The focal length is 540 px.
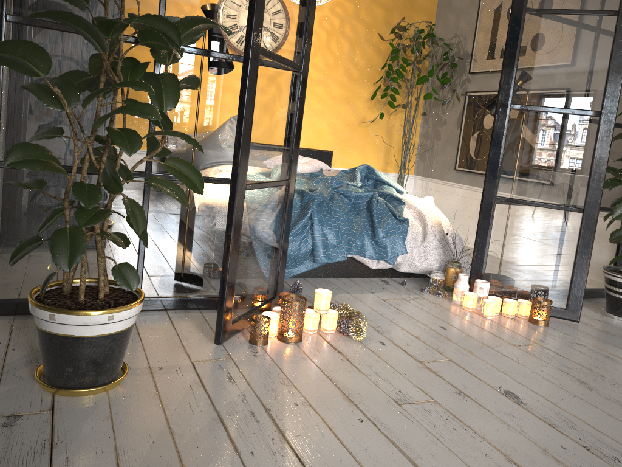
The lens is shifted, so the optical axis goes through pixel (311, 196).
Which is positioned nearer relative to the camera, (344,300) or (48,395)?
(48,395)

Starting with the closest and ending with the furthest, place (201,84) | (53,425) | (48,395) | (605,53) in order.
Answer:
(53,425), (48,395), (201,84), (605,53)

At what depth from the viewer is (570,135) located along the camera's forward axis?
3089 mm

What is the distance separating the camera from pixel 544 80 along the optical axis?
10.2 ft

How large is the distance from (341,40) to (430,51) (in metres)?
0.98

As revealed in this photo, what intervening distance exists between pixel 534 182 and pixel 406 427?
76.4 inches

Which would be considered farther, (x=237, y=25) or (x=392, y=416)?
(x=237, y=25)

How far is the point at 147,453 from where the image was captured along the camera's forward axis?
1.45 meters

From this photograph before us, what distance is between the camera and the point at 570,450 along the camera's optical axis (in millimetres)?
1726

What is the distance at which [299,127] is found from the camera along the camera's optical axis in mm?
2666

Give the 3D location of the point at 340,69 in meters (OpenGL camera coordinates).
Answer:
(0.31, 1.34, -5.66)

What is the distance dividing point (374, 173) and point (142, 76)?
2.33m

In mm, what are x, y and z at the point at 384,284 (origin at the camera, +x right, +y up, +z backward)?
(477, -573, -3499)

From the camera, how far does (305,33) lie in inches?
101

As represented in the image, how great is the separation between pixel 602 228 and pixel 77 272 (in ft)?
11.0

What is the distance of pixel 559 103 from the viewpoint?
3.10 metres

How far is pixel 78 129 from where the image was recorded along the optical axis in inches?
89.8

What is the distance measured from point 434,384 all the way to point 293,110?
1366 mm

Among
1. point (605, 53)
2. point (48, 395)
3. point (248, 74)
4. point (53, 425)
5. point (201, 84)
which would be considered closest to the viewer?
point (53, 425)

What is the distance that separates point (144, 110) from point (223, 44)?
1.09 meters

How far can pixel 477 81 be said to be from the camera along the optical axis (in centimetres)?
540

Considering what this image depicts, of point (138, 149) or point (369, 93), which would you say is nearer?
point (138, 149)

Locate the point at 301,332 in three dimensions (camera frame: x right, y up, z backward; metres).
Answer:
(-0.04, -0.61, -2.40)
